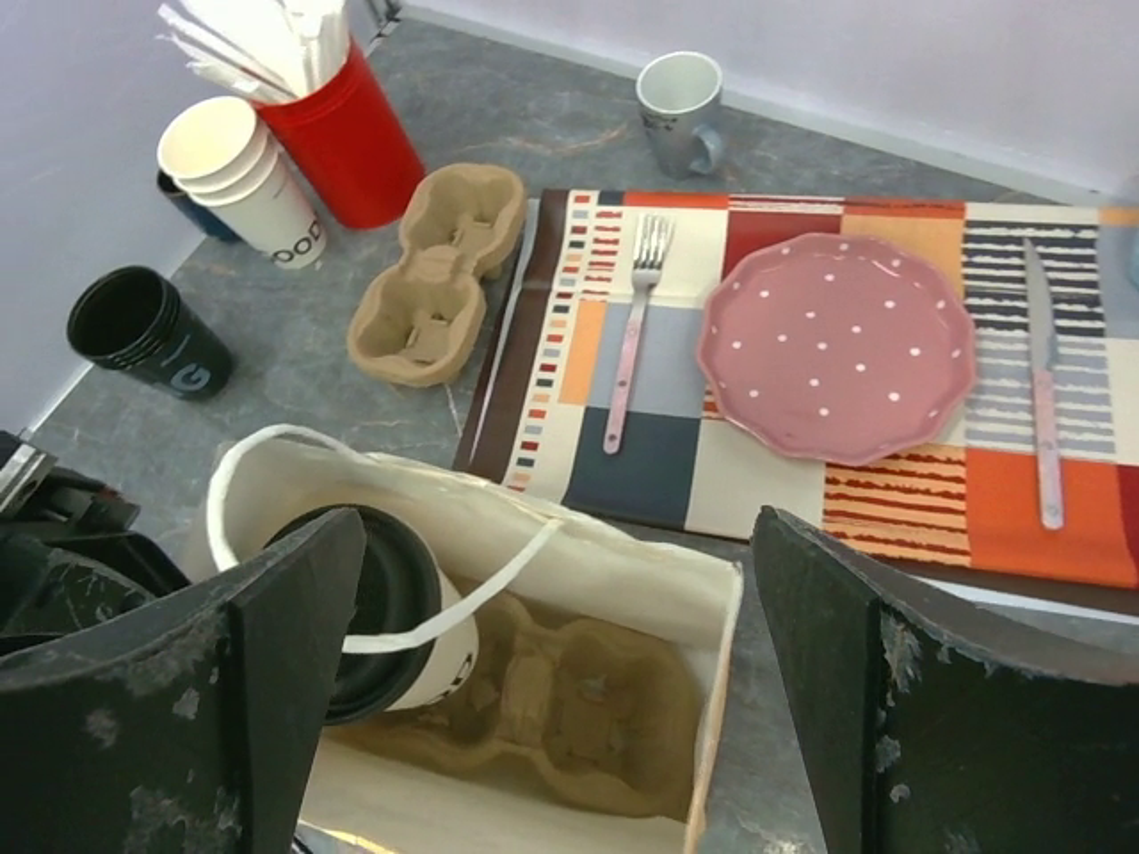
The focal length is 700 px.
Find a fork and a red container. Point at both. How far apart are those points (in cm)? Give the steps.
Fork: at (654, 230), depth ~ 60.6 cm
Red container: at (342, 132), depth ~ 59.0 cm
Offset across the image ~ 27.9 cm
Depth offset = 60.6 - 59.0 = 1.6 cm
Distance = sqrt(offset across the image**2 + depth offset**2) = sqrt(27.9**2 + 1.6**2) = 27.9 cm
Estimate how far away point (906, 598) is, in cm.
9.4
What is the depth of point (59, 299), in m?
0.708
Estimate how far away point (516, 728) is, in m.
0.403
